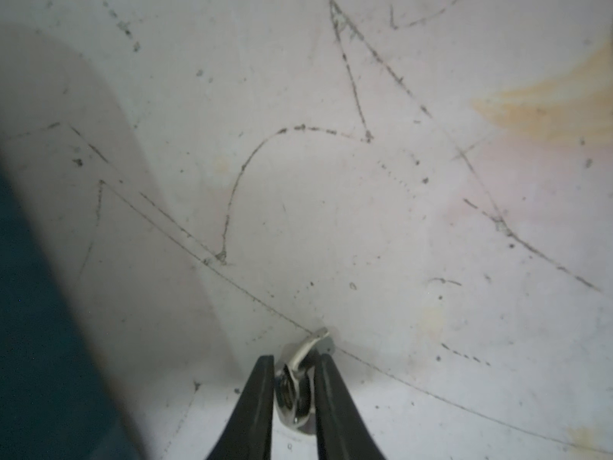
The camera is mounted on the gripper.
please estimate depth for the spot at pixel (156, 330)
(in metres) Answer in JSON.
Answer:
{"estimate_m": 0.101}
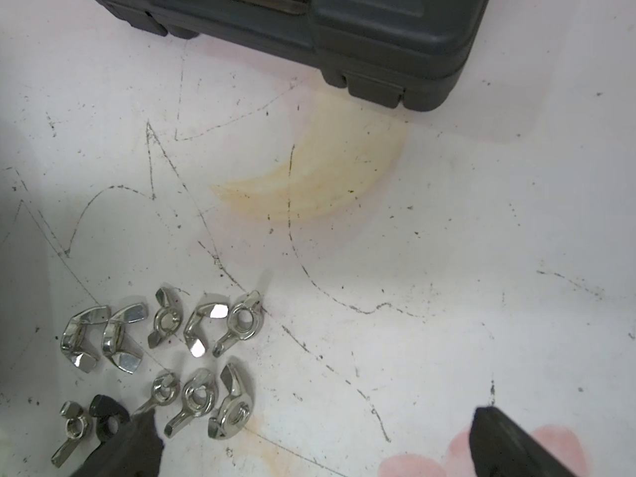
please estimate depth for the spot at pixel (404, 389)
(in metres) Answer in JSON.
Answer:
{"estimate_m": 0.181}
